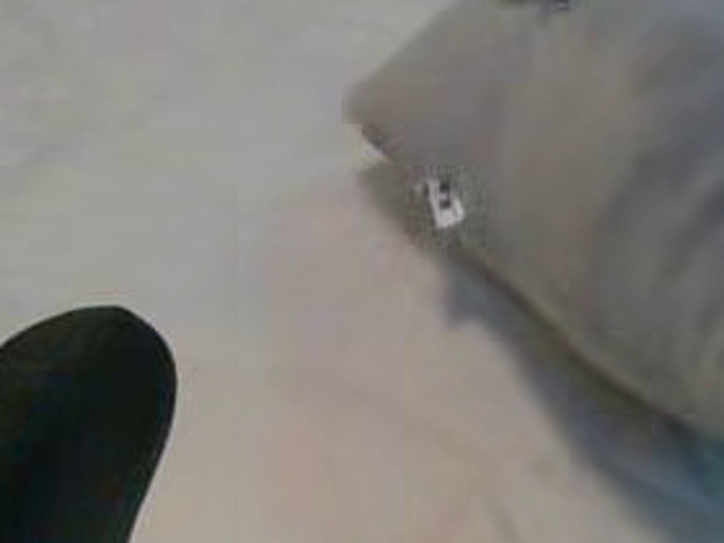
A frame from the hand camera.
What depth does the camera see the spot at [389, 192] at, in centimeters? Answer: 48cm or so.
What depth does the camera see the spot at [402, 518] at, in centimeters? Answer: 34cm or so.
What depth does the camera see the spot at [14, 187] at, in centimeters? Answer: 54cm or so.
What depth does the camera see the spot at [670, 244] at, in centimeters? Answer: 26cm or so.
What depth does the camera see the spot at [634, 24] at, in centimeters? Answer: 29cm or so.
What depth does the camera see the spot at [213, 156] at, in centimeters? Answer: 53cm or so.
